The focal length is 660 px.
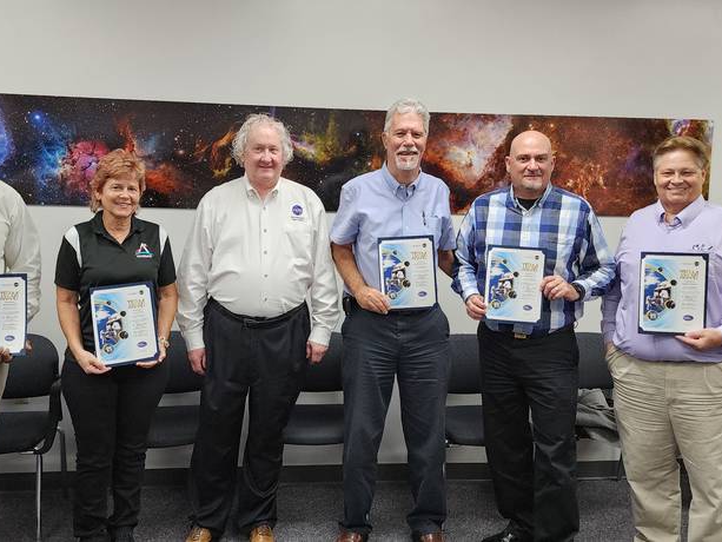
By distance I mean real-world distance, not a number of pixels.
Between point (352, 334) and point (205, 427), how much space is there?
78 cm

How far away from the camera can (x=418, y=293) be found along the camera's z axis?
2787 mm

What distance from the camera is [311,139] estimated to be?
3715 mm

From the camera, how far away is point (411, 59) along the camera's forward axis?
3777mm

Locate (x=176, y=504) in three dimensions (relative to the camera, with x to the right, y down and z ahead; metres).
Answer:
(-1.00, 1.26, 3.50)

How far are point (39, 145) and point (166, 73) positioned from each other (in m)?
0.78

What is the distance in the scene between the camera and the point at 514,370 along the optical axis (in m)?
2.83

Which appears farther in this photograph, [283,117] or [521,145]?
[283,117]

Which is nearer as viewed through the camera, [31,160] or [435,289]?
[435,289]

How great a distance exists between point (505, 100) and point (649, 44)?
952mm

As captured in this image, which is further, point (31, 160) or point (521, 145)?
point (31, 160)

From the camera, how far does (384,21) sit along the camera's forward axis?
3.74 m

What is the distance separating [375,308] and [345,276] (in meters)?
0.25

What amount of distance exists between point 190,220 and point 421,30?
171 centimetres

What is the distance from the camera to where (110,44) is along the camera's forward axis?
11.6 ft

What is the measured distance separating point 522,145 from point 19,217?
2.07 meters

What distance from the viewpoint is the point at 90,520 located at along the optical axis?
2.72 m

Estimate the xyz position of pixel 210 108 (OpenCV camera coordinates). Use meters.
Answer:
(-0.84, -0.90, 3.62)

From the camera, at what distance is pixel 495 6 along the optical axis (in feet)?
12.6

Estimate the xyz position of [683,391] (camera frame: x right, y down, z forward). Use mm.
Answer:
(1235, 462, 2555)

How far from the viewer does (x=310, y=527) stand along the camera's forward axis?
3.31 metres
